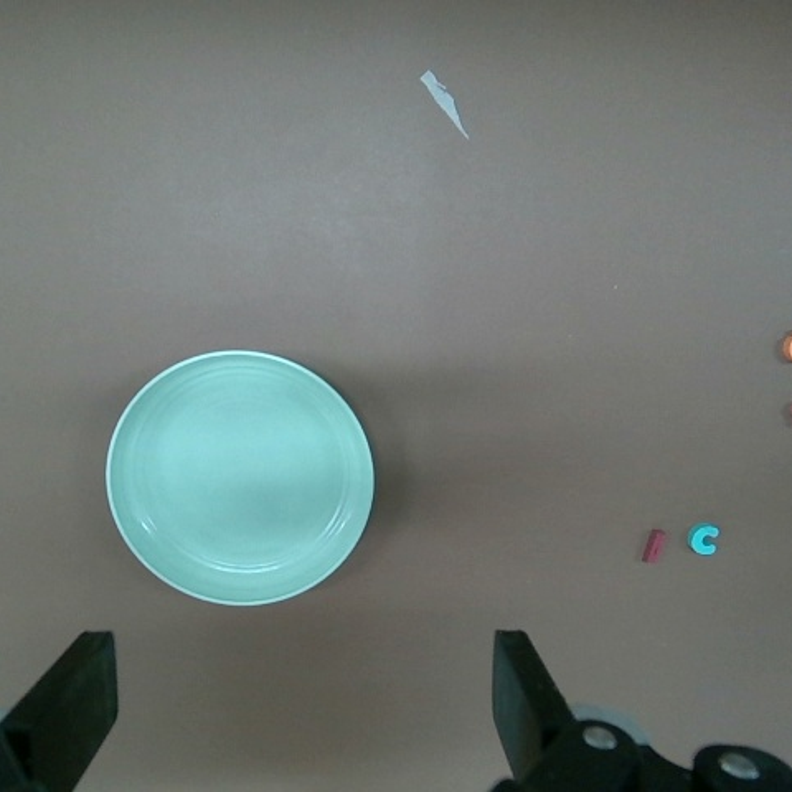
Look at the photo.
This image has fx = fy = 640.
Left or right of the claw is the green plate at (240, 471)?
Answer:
left
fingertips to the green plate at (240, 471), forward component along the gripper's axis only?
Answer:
~330mm
